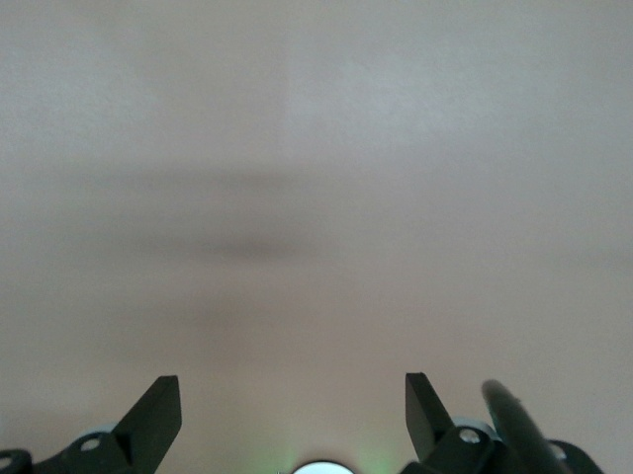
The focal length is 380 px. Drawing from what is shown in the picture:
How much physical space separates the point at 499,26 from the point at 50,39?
2.058 feet

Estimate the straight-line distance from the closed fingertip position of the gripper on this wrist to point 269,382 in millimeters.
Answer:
558

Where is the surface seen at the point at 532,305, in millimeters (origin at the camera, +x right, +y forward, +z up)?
(352, 626, -111)

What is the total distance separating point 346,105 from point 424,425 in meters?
0.500

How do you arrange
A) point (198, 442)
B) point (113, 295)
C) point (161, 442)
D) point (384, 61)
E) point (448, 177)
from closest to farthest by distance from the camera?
point (161, 442)
point (384, 61)
point (448, 177)
point (113, 295)
point (198, 442)

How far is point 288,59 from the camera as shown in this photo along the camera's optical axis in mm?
537

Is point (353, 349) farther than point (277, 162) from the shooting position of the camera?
Yes

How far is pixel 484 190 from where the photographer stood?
1.899 feet

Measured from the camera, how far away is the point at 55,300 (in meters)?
0.647

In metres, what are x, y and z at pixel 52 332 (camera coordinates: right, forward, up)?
(-0.466, 0.664, -0.165)

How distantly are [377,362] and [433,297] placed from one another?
5.96 inches

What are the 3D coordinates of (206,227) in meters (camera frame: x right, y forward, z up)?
(-0.179, 0.606, 0.017)

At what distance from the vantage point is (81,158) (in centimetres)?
58.1

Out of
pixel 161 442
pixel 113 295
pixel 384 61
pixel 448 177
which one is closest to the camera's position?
pixel 161 442

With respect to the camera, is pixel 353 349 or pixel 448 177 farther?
pixel 353 349

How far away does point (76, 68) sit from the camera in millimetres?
547

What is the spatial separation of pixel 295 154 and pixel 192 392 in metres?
0.464

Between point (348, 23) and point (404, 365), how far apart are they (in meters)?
0.548

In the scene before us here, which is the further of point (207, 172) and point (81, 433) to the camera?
point (81, 433)

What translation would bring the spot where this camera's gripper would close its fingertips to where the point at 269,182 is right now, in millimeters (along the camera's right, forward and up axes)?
(-65, 420, 146)

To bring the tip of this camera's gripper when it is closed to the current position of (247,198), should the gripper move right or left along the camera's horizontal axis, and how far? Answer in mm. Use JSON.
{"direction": "left", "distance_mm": 99}

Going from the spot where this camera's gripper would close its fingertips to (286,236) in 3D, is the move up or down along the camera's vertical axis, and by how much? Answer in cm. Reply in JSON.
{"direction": "up", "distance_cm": 6.3}

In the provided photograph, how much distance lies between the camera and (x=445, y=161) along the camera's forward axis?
0.569 metres

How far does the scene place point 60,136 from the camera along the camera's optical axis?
573 millimetres

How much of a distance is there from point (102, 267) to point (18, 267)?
14.4cm

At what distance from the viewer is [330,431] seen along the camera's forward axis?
2.308 ft

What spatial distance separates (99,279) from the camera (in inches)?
25.02
